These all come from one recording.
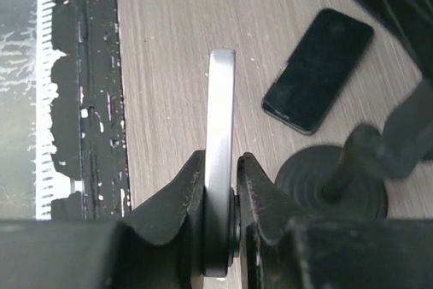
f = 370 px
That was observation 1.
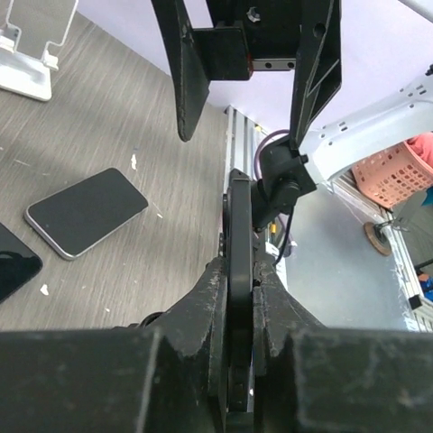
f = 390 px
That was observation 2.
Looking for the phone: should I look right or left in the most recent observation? Left
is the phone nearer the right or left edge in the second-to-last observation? Right
